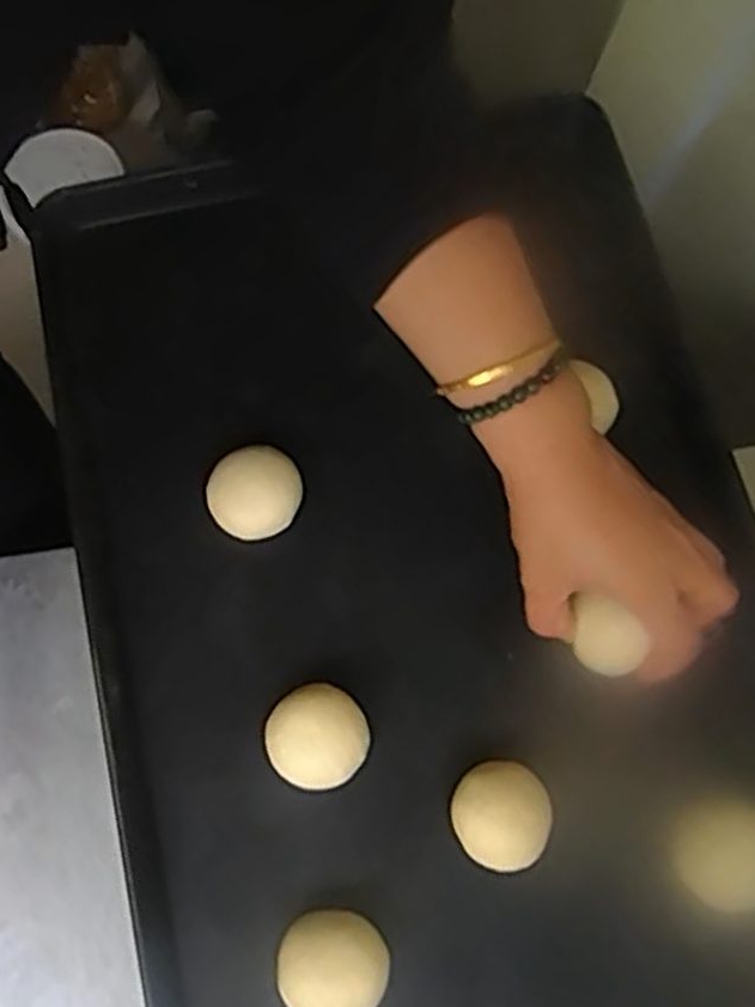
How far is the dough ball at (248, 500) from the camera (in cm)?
55.6
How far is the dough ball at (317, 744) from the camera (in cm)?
51.8
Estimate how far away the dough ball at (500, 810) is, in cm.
50.1
